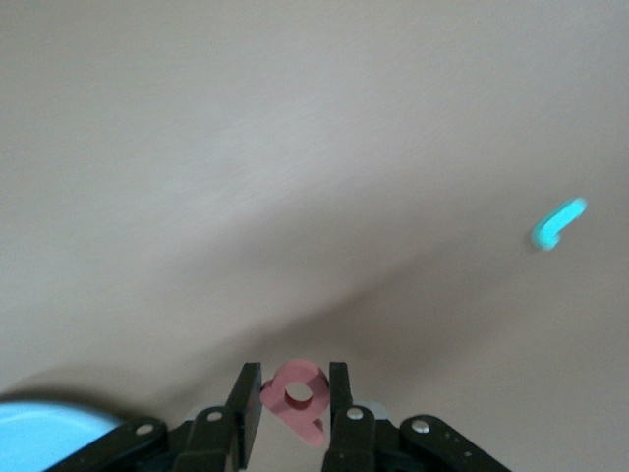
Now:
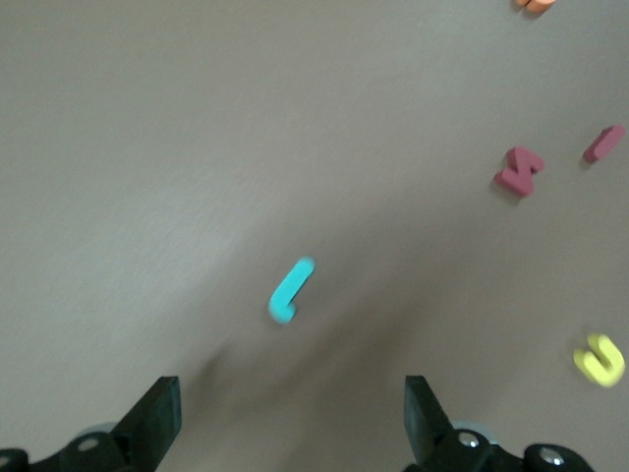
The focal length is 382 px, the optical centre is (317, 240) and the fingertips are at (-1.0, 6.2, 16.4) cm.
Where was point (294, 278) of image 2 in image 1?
[569, 213]
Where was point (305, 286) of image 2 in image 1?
[573, 222]
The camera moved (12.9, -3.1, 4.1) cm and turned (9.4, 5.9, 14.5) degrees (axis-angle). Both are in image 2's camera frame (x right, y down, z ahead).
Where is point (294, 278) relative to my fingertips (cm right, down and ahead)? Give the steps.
Match in image 1: (569, 213)
Lens distortion: small
With the camera's turn undone = (569, 213) rotated by (-9.4, -5.9, -14.5) degrees = (508, 222)
Shift in x = 508 - 294 = 214 px
Pixels from centre = 508 - 317 = 191 px
Depth = (focal length · move right - pixels from centre · move ahead) / shift = (382 · 12.9 - 191 · 4.1) / 214 = (4927.8 - 783.1) / 214 = 4144.7 / 214 = 19.4 cm
Right of the camera = (x - centre x) · depth / focal length = (294 - 317) · 19.4 / 382 = -1.2 cm
Down from the camera = (y - centre y) · depth / focal length = (278 - 240) · 19.4 / 382 = 1.9 cm
From the fingertips = (right, down, depth) - fingertips = (-1.2, 1.9, 19.4) - (-1.0, 6.2, 16.4) = (-0.2, -4.3, 3.0) cm
Between the fingers? no
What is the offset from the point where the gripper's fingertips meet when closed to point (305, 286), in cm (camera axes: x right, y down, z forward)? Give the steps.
Match in image 1: (573, 222)
Lens distortion: small
With the camera's turn undone = (573, 222) rotated by (-9.4, -5.9, -14.5) degrees = (514, 229)
Shift in x = 514 - 305 = 209 px
Pixels from centre = 514 - 317 = 197 px
Depth = (focal length · move right - pixels from centre · move ahead) / shift = (382 · 12.9 - 197 · 4.1) / 209 = (4927.8 - 807.7) / 209 = 4120.1 / 209 = 19.7 cm
Right of the camera = (x - centre x) · depth / focal length = (305 - 317) · 19.7 / 382 = -0.6 cm
Down from the camera = (y - centre y) · depth / focal length = (286 - 240) · 19.7 / 382 = 2.4 cm
From the fingertips = (right, down, depth) - fingertips = (-0.6, 2.4, 19.7) - (-1.0, 6.2, 16.4) = (0.4, -3.8, 3.3) cm
Between the fingers? no
